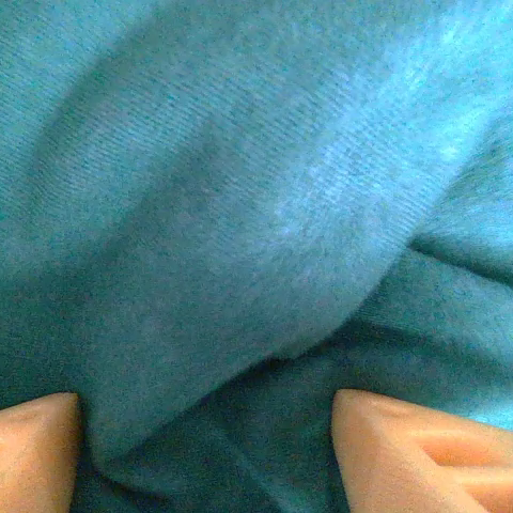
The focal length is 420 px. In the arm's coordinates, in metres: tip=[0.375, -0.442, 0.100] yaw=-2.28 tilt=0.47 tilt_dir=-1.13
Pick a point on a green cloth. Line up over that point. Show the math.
Green cloth: at (204, 216)
Where the gripper would land: (205, 405)
Offset right in the image ≈ -0.002 m
Offset up in the image ≈ 0.042 m
Image right, in the arm's axes = (cos(yaw), sin(yaw)) = (cos(-2.28), sin(-2.28)) = (-0.651, -0.759)
Image up, in the arm's axes = (-sin(yaw), cos(yaw)) = (0.759, -0.651)
Move = offset right × image right + offset up × image up = -0.002 × (-0.651, -0.759) + 0.042 × (0.759, -0.651) = (0.033, -0.026) m
Target = tip + move = (0.375, -0.442) + (0.033, -0.026) = (0.408, -0.468) m
Distance to move = √(0.033² + (-0.026)²) = 0.042 m
Lined up before moving (within 0.02 m)? 0.042 ≥ 0.02, so no
